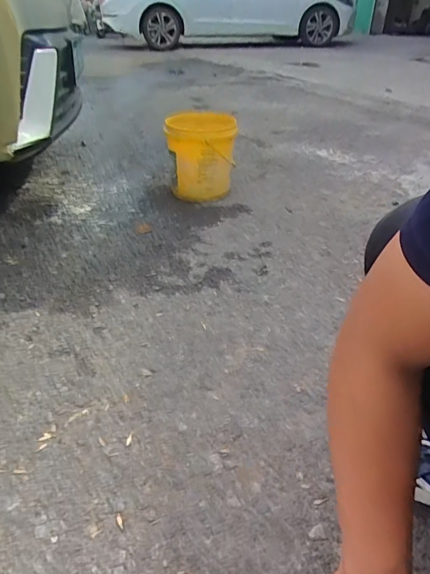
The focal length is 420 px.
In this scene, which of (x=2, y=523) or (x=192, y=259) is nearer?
(x=2, y=523)

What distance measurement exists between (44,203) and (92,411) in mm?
1042

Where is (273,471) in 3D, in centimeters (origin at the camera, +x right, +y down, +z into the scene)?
(8.8, 27.9, 63.2)

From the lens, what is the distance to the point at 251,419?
713 millimetres

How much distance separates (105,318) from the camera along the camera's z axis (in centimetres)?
94.2

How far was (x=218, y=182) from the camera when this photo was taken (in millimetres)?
1535

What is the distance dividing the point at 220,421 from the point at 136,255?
0.608 m

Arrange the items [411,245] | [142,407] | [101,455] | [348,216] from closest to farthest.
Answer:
[411,245]
[101,455]
[142,407]
[348,216]

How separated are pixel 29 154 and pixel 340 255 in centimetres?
96.3

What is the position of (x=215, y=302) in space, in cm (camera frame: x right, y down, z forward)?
(0.2, 3.8, 100.6)

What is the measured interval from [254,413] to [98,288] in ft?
1.723

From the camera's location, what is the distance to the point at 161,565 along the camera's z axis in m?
0.525

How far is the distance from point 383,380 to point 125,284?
31.75 inches

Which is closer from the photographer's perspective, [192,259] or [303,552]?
[303,552]

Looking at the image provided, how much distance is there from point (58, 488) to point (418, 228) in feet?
1.914

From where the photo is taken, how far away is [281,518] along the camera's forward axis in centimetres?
57.3

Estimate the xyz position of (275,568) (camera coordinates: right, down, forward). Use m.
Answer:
(0.076, 0.351, 0.521)

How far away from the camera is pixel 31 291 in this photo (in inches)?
40.86

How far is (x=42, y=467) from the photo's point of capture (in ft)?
2.083

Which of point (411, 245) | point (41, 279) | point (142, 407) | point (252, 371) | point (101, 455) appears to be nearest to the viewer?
point (411, 245)

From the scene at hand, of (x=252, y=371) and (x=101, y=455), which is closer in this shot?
(x=101, y=455)

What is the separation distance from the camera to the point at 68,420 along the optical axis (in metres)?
0.709

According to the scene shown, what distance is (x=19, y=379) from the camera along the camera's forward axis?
788 mm
